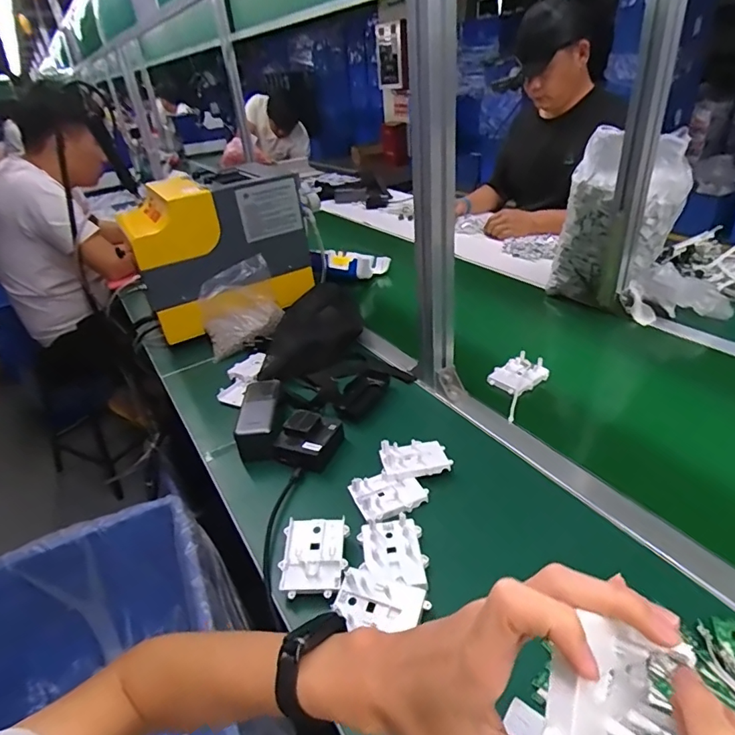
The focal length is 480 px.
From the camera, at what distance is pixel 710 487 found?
38.38 inches

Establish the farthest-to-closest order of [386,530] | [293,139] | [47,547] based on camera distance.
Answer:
[293,139] > [47,547] > [386,530]

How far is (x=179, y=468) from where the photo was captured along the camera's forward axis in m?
1.26

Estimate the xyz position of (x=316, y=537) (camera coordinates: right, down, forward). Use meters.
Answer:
(-0.054, 0.183, 0.522)

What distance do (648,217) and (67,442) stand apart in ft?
6.55

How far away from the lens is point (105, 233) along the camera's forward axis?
4.028 feet

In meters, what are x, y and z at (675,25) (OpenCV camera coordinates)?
(0.441, -0.489, 0.694)

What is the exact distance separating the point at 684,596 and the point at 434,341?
16.56 inches

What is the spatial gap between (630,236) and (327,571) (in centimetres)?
77.4

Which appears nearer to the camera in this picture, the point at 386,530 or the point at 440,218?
the point at 386,530

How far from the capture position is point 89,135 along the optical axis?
1094mm

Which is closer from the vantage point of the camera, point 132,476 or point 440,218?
point 440,218

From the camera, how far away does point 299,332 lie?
852 mm

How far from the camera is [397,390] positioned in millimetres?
765

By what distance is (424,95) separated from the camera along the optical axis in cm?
54.3

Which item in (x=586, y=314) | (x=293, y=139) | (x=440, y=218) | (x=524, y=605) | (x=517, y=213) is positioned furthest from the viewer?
(x=293, y=139)

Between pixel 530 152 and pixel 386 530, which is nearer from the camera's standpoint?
pixel 386 530

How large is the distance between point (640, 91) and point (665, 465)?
710mm

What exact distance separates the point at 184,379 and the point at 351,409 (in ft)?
1.12

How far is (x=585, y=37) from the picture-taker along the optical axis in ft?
3.73

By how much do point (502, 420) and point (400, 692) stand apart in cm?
47.4

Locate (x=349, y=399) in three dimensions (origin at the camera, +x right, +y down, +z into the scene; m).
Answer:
(-0.027, 0.050, 0.751)

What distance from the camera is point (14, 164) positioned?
41.47 inches
